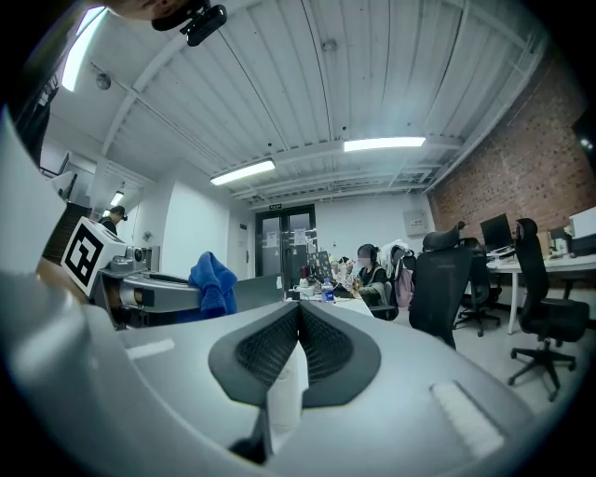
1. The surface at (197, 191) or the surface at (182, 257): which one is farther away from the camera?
The surface at (197, 191)
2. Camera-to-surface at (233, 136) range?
1.76 meters
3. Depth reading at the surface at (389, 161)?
2.34 meters
